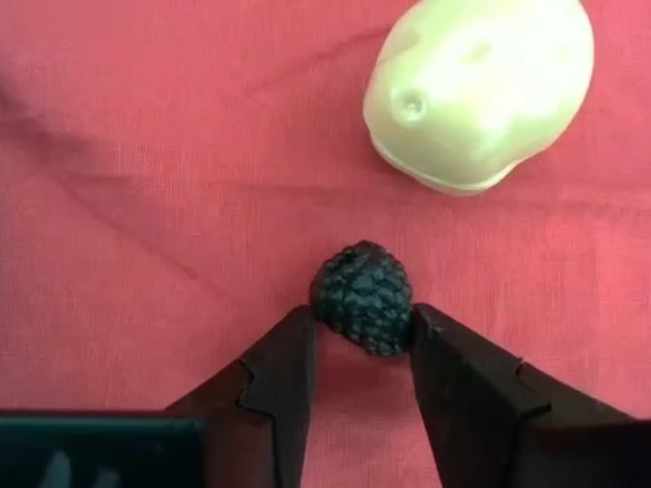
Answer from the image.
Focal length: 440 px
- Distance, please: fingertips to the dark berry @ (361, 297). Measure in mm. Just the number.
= 12
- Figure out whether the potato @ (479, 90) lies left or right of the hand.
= right
